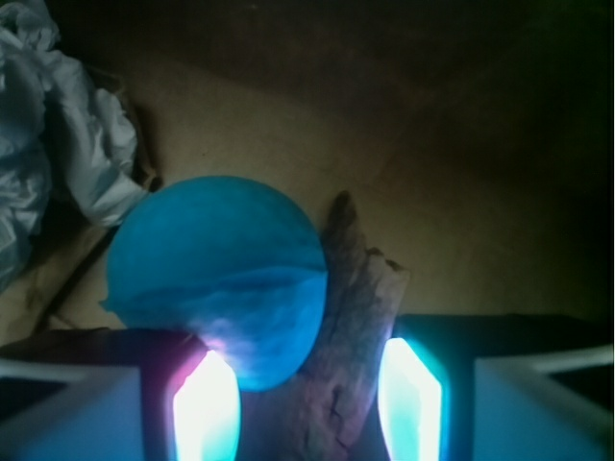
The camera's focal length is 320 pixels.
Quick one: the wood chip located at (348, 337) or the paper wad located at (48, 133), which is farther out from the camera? wood chip
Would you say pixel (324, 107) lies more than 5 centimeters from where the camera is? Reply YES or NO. YES
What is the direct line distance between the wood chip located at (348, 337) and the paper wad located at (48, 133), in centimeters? 7.1
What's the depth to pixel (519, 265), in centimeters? 8.0
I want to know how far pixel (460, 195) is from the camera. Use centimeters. 7.7
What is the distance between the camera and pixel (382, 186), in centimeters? 7.8
